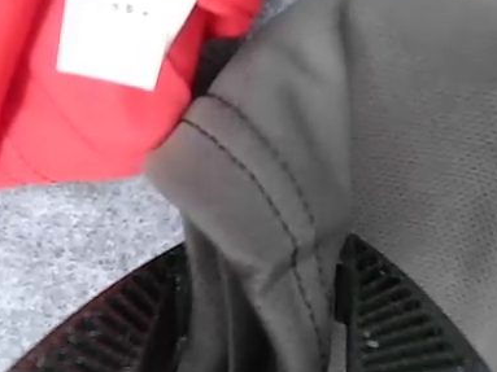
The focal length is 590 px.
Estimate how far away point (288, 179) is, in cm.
11.4
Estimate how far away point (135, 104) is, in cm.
10.7
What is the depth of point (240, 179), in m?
0.11
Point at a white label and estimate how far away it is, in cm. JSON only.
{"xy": [121, 18], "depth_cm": 8.3}
